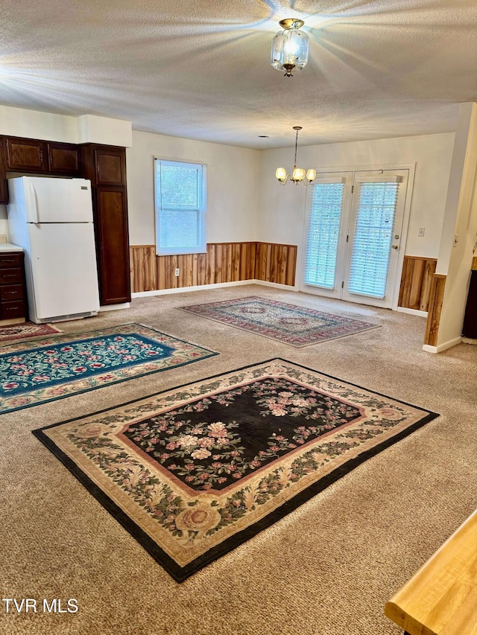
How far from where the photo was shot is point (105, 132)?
5277mm

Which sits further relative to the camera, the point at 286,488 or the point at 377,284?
the point at 377,284

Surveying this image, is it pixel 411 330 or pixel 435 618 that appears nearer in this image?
pixel 435 618

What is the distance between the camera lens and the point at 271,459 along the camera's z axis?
241 cm

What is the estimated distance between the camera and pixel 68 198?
4.95 meters

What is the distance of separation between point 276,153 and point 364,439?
624cm

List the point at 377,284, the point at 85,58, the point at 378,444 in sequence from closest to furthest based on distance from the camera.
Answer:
1. the point at 378,444
2. the point at 85,58
3. the point at 377,284

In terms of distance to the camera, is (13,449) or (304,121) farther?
(304,121)

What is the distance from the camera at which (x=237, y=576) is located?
1632mm

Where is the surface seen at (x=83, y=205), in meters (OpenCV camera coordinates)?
(-1.87, -1.35, 5.09)

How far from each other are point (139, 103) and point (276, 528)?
422cm

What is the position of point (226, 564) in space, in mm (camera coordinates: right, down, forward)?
(-49, 988, 1687)

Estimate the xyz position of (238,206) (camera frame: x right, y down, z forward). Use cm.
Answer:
(-1, -206, 784)

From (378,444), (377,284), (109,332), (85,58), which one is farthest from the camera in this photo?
(377,284)

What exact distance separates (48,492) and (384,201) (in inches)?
229

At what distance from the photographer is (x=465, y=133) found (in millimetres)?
3971

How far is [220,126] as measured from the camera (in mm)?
5555

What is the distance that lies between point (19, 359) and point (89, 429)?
162 cm

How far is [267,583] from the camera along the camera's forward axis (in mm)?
1603

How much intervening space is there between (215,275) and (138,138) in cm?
264

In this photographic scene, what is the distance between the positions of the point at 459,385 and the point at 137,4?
11.7 ft

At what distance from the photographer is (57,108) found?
4.79 meters

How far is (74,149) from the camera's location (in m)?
5.34
